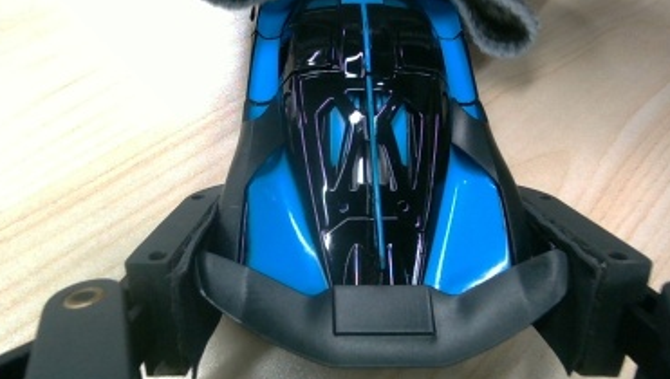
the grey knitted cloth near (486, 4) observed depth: 11.2 cm
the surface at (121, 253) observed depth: 10.5 cm
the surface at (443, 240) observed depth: 7.2 cm
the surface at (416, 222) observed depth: 7.3 cm
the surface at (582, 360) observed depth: 6.4 cm
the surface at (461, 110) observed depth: 8.7 cm
